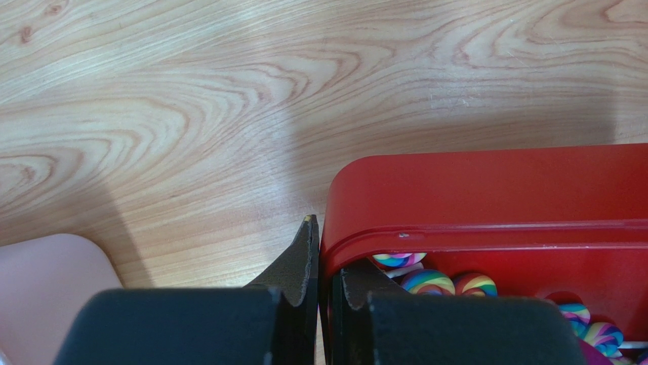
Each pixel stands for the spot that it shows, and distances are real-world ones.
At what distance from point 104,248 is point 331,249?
0.189m

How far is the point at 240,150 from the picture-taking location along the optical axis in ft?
0.625

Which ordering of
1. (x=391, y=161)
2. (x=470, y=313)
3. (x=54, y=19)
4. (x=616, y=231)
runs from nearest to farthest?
1. (x=470, y=313)
2. (x=616, y=231)
3. (x=391, y=161)
4. (x=54, y=19)

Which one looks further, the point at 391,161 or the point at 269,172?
the point at 269,172

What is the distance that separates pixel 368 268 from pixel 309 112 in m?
0.116

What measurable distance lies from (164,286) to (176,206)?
0.061 metres

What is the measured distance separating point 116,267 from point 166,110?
4.47 inches

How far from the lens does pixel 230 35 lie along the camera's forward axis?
0.171 meters

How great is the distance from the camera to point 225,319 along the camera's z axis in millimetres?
31

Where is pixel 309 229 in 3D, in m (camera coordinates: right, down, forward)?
(-0.007, 0.016, 0.124)

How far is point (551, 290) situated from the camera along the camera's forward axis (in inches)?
6.68

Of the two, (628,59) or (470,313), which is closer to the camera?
(470,313)

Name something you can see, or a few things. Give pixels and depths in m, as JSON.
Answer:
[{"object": "red box", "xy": [486, 190], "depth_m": 0.104}]

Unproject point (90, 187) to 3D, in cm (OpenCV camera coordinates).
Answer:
(-14.5, 0.1, 19.8)

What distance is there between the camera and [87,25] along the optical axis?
0.169 meters

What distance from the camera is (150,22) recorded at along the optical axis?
169 millimetres

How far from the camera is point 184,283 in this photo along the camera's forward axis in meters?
0.220

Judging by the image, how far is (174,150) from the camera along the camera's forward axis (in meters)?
0.191
